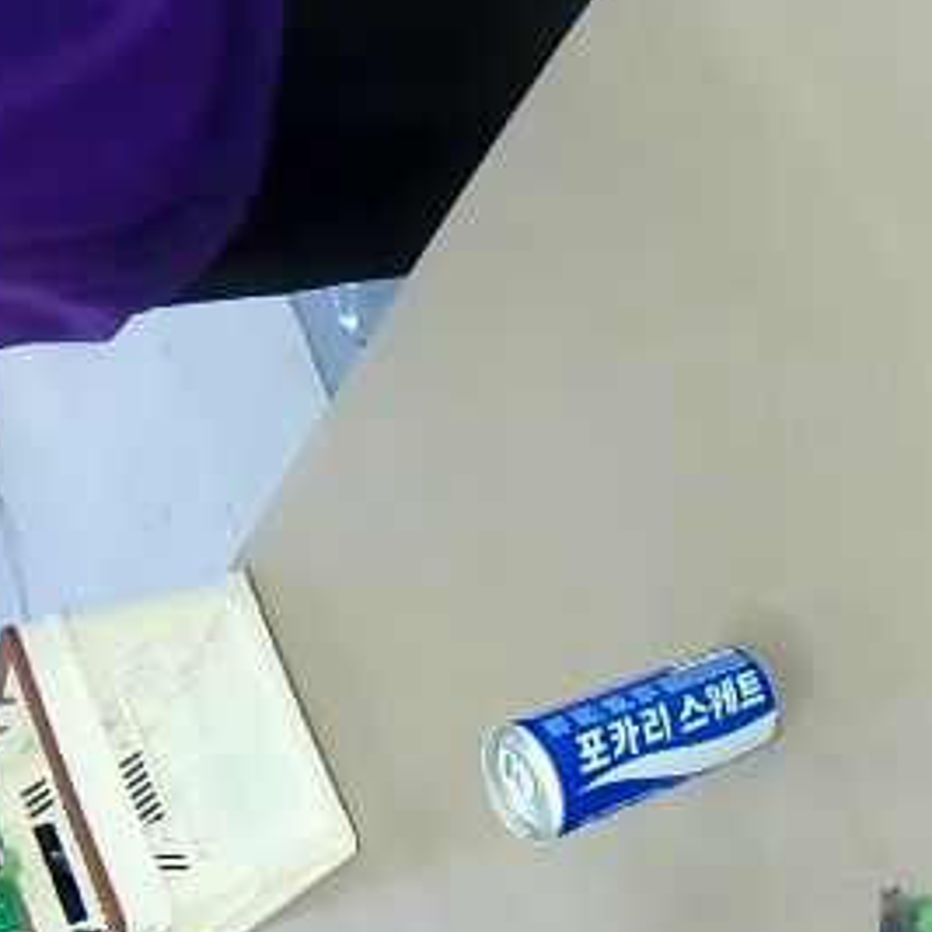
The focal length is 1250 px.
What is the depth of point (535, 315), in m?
0.654
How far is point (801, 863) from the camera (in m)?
0.590
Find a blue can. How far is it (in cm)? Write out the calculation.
Pixel: (588, 759)
Opposite edges: (611, 690), (653, 793)
Size in the image = sqrt((653 - 611)^2 + (793 - 690)^2) = 111 px
Real size ≈ 4.7 cm
Distance from the camera = focal length * real size / size in the image = 1250 * 4.7 / 111 = 52.9 cm
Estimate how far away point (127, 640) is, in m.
0.928
